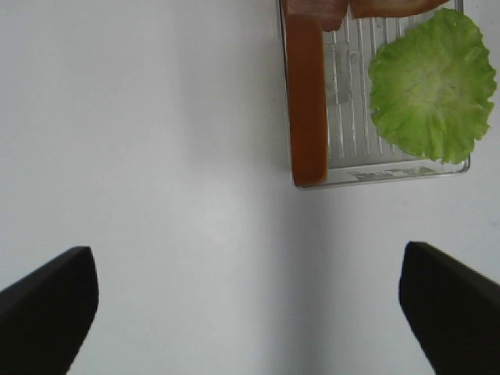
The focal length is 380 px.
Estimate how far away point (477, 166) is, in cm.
34.1
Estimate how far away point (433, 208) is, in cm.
34.3
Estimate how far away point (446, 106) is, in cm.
30.4
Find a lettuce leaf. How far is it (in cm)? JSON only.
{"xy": [433, 76], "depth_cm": 31.4}
